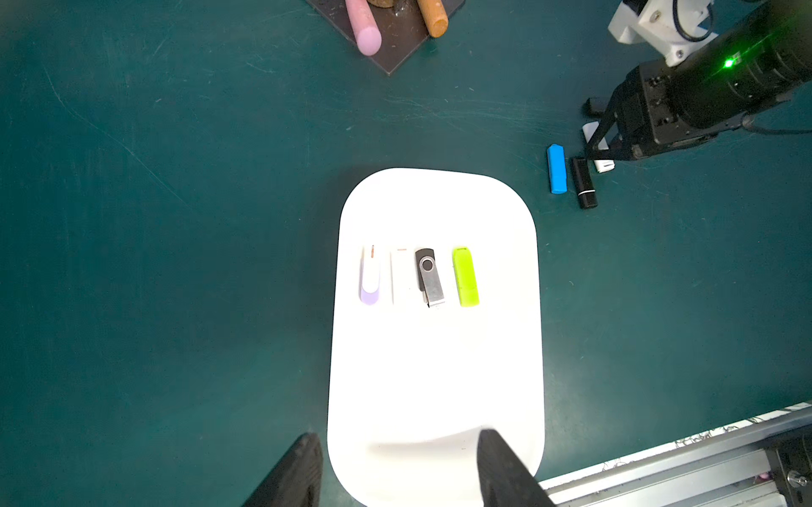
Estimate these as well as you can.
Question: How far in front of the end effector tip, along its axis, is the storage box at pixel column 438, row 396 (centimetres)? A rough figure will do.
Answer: 13 centimetres

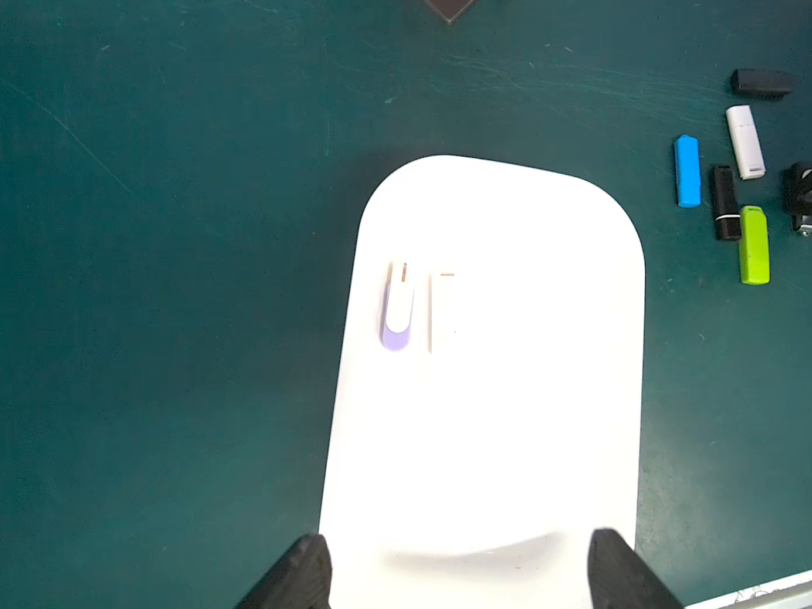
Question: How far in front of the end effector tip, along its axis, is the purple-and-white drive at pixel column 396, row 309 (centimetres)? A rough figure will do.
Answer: 17 centimetres

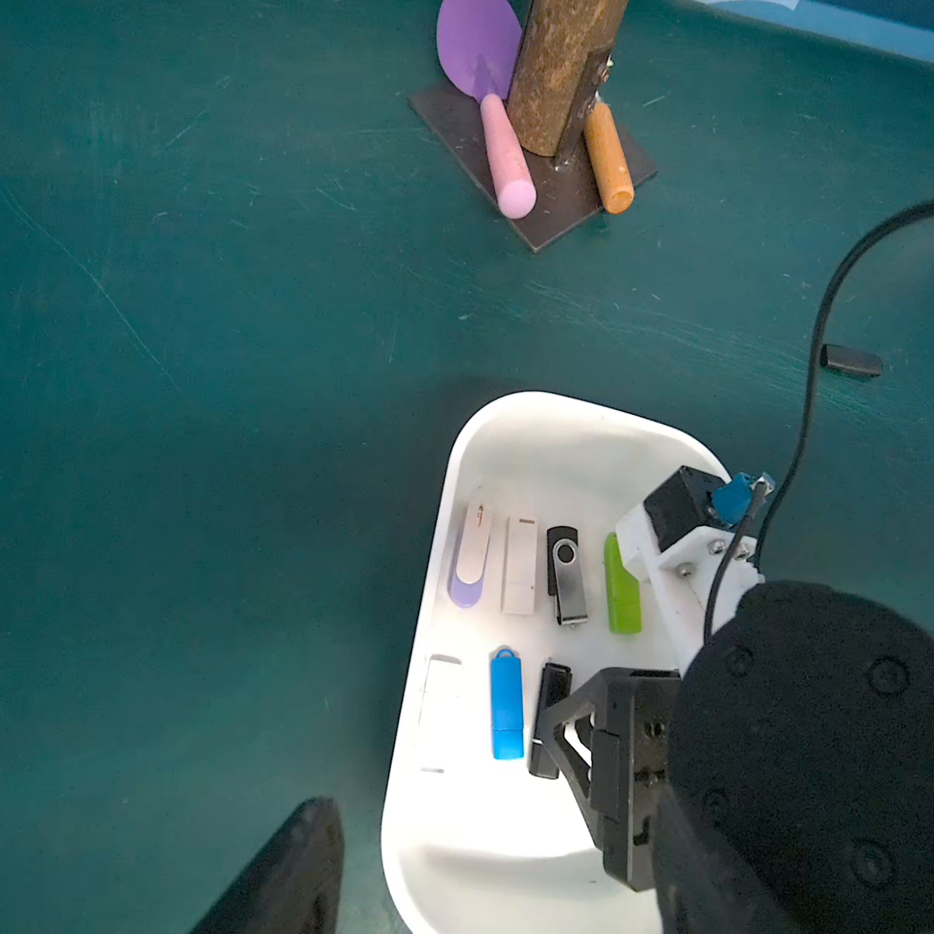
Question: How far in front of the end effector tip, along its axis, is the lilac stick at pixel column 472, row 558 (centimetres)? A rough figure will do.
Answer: 19 centimetres

